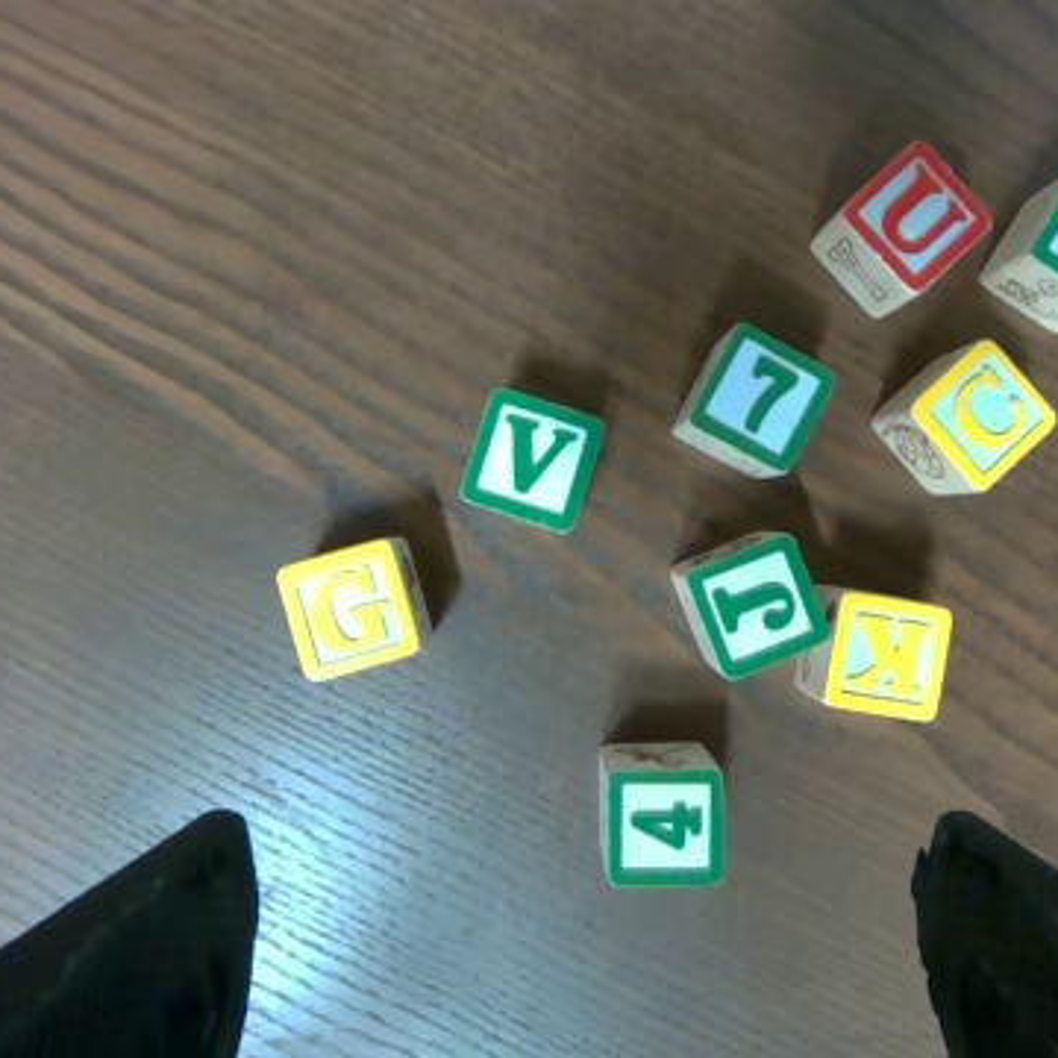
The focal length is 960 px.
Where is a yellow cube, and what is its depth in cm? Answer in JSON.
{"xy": [348, 589], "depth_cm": 24.0}
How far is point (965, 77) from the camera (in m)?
0.278
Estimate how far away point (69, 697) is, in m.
0.267
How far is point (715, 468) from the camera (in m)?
0.275
